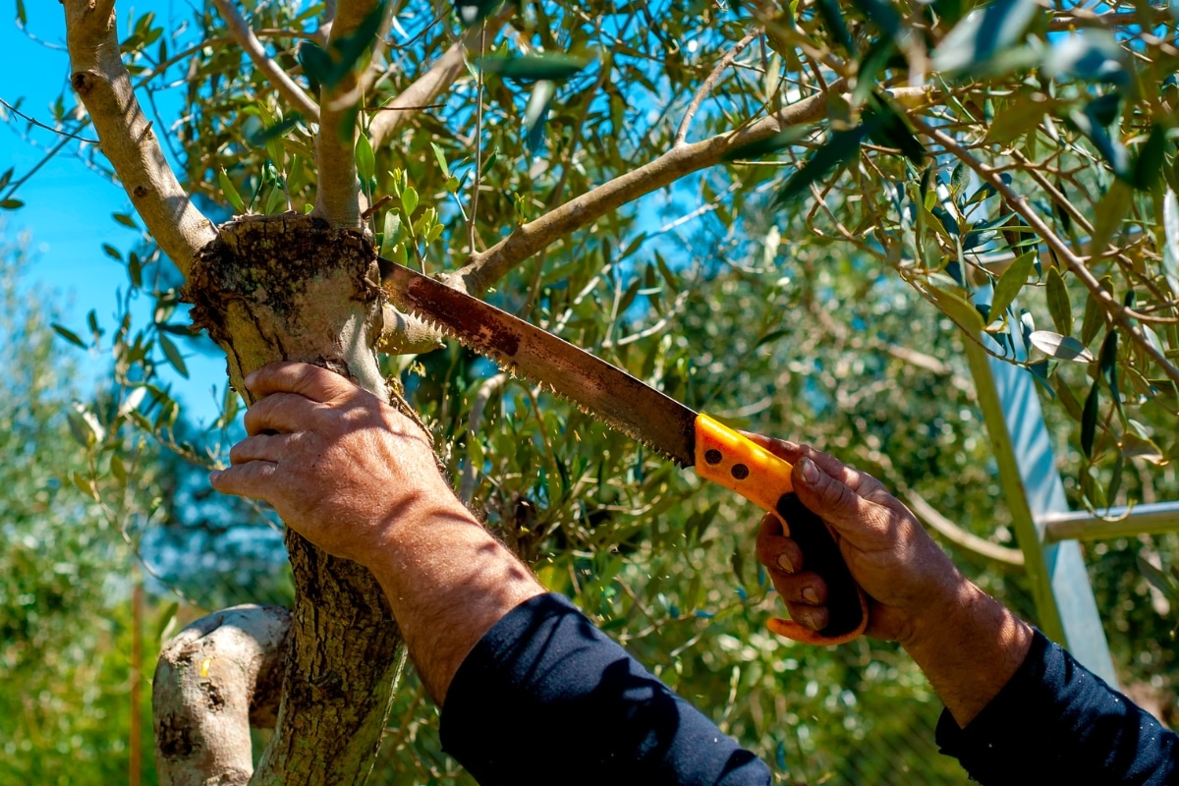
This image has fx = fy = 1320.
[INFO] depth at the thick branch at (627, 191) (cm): 87.5
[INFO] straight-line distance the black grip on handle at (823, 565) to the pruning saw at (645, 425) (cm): 14.3
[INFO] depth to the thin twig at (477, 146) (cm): 81.1
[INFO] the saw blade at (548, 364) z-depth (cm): 84.8
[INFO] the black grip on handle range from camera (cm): 81.2
